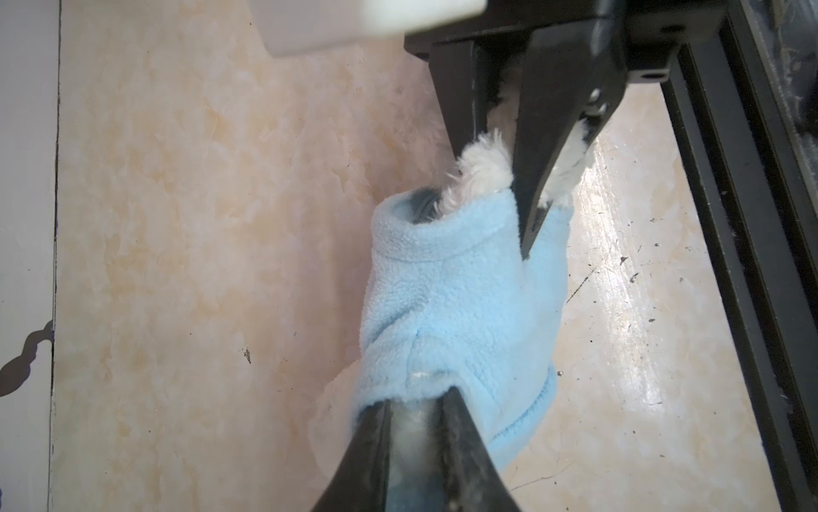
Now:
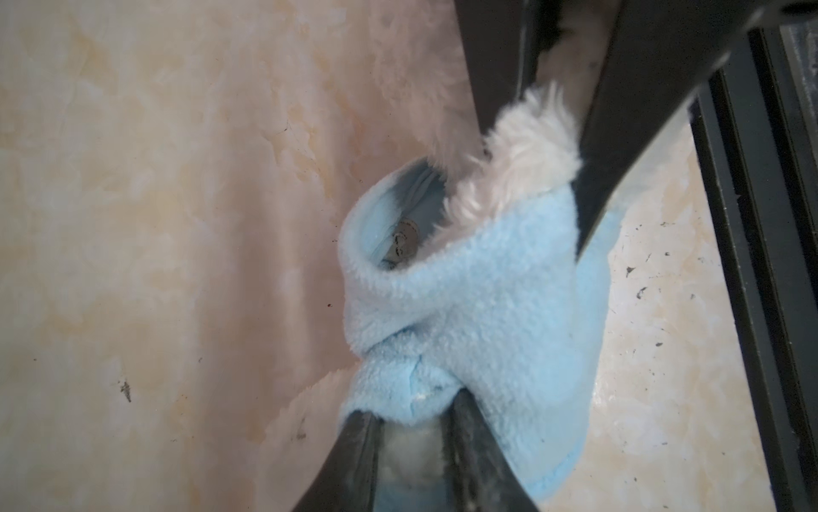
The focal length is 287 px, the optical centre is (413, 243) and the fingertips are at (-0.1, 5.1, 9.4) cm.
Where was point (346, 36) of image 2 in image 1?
[390, 93]
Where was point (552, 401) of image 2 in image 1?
[515, 341]
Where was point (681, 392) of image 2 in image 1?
[674, 360]
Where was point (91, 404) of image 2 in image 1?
[226, 364]
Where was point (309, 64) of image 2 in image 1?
[363, 116]
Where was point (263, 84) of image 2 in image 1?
[331, 134]
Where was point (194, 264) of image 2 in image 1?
[288, 266]
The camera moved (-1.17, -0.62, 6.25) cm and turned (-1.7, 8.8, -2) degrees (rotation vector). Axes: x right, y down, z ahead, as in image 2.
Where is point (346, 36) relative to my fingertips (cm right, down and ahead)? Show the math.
Same point in image 1: (390, 93)
Lens distortion: small
Without the rotation = (390, 93) rotated by (1.7, -8.8, 2) degrees = (350, 77)
Disparity in y = 77 - 36 = 41 px
Pixels from centre = 77 - 243 = -166 px
Depth = (focal length · move down - pixels from centre · move ahead) / disparity = (287 · (-0.62) - (-166) · 6.25) / 41 = (-177.94 - (-1037.5)) / 41 = 859.56 / 41 = 21.0 cm
Right of the camera ≈ -4.9 cm
Down from the camera ≈ -14.1 cm
From the fingertips = (right, down, depth) - fingertips = (-4.9, -14.1, 21.0) - (-0.1, 5.1, 9.4) = (-4.8, -19.2, 11.6) cm
Between the fingers? no
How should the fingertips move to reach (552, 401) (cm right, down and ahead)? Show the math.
Same point in image 1: (515, 341)
Lens distortion: small
Without the rotation = (515, 341) rotated by (1.7, -8.8, 2) degrees = (464, 330)
Disparity in x = 464 - 552 = -88 px
Pixels from centre = 464 - 413 = 51 px
Depth = (focal length · move right - pixels from centre · move ahead) / disparity = (287 · (-1.17) - 51 · 6.25) / (-88) = (-335.79 - 318.75) / (-88) = -654.54 / (-88) = 7.4 cm
Right of the camera ≈ 3.6 cm
Down from the camera ≈ 3.8 cm
From the fingertips = (right, down, depth) - fingertips = (3.6, 3.8, 7.4) - (-0.1, 5.1, 9.4) = (3.7, -1.3, -2.0) cm
Between the fingers? no
